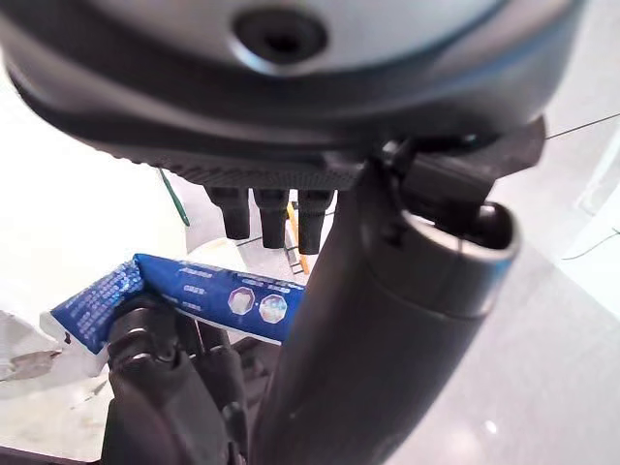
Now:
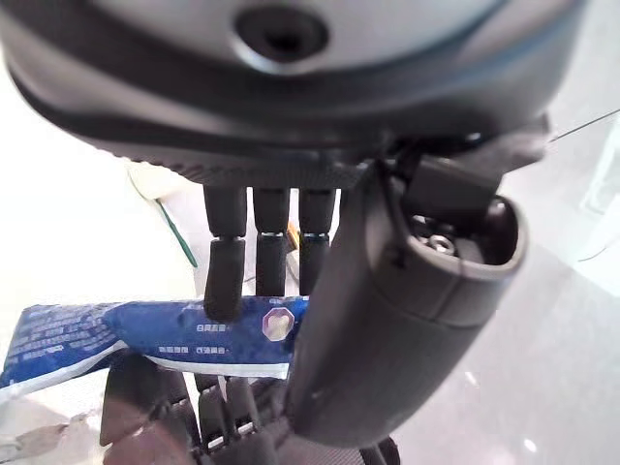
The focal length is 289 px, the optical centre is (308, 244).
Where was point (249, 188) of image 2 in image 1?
on the gripper
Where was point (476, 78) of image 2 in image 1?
on the gripper
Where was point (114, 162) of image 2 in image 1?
on the gripper
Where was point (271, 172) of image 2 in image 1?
on the gripper
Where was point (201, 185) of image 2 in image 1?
on the gripper
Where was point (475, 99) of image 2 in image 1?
on the gripper
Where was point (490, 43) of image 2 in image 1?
on the gripper
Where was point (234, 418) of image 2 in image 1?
on the gripper
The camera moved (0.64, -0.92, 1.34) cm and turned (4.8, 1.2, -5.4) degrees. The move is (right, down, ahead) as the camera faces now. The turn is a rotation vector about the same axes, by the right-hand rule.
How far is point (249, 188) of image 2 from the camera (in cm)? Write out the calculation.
In image 1: it moves with the camera, so can't triangulate
Depth by eye ≈ 5.7 cm
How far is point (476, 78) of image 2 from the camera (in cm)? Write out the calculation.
In image 1: it moves with the camera, so can't triangulate
Depth by eye ≈ 4.3 cm
